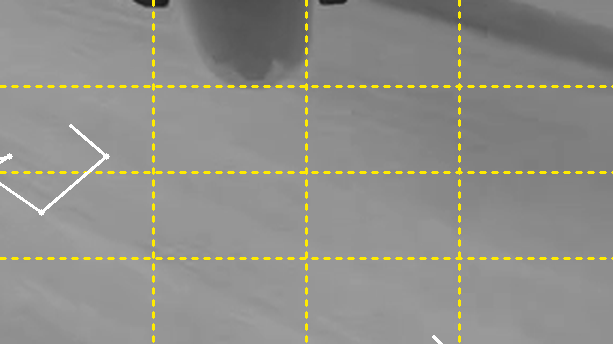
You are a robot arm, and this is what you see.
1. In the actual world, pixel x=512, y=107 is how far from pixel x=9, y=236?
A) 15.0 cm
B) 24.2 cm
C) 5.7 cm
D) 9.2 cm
A
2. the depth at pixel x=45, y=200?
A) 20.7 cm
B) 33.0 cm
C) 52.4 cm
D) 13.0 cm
A
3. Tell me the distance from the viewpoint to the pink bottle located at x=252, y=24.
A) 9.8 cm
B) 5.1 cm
A
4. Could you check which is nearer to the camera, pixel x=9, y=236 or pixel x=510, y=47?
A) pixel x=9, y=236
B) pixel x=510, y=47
B
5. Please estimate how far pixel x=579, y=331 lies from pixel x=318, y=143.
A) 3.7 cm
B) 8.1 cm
B
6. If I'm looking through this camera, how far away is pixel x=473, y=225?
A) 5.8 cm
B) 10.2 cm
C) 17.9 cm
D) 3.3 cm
C
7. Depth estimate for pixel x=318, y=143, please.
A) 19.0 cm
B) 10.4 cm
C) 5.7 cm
A
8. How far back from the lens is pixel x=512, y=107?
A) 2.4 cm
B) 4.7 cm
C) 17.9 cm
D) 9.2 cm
C
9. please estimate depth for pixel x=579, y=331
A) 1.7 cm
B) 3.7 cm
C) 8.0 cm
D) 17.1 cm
D
